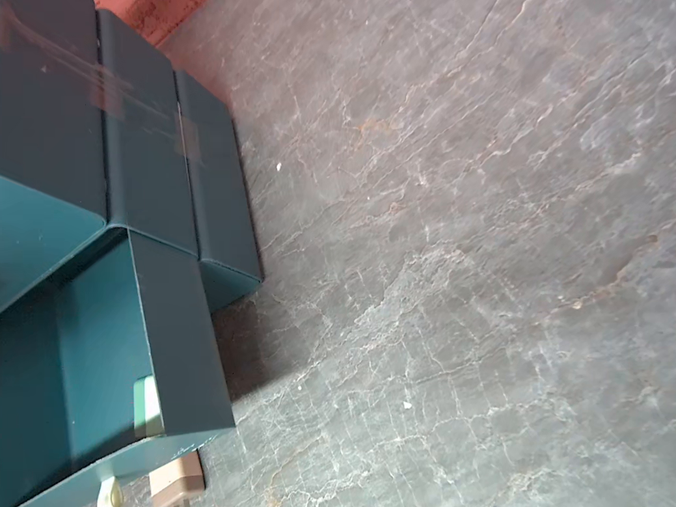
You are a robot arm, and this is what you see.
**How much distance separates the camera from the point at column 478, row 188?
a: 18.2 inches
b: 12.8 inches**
b

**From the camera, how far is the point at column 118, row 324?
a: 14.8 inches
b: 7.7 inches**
a

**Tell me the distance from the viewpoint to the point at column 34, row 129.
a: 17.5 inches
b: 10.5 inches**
b

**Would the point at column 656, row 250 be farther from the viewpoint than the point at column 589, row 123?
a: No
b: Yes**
a

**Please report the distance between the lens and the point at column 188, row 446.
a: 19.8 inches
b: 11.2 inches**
b

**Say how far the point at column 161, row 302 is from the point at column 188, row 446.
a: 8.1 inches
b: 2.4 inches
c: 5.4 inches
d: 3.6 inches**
d

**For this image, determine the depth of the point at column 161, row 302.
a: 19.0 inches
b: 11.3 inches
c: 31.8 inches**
b

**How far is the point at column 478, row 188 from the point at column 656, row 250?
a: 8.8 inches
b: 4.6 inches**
b

